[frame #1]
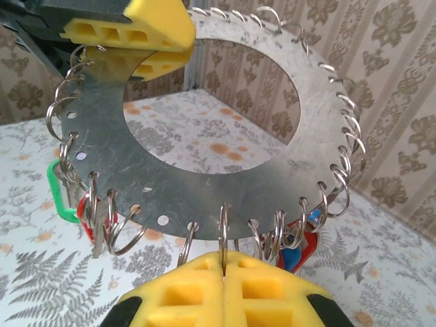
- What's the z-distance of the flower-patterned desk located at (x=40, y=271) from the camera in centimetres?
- 32.5cm.
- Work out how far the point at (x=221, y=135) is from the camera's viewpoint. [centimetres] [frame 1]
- 63.9cm.
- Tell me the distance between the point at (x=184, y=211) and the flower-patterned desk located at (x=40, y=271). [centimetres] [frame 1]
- 32.4cm.
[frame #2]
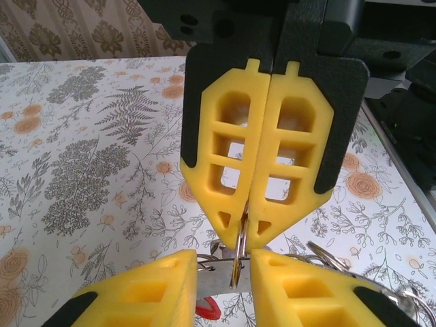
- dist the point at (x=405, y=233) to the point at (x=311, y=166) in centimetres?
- 26.3cm.
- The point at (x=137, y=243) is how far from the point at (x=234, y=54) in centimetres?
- 24.8cm.
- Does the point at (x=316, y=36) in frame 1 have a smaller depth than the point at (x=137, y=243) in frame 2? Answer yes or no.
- No.
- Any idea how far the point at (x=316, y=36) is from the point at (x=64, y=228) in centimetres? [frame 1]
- 57.9cm.
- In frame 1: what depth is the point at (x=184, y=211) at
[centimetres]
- 10.4cm.
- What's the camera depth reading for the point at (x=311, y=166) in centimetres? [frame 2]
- 8.4cm.
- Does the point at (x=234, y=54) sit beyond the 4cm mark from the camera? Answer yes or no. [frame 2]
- Yes.
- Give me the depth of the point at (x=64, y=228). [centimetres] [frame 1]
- 37.8cm.
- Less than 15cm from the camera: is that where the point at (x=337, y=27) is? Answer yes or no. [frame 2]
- Yes.
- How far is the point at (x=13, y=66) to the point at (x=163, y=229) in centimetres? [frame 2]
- 53.6cm.
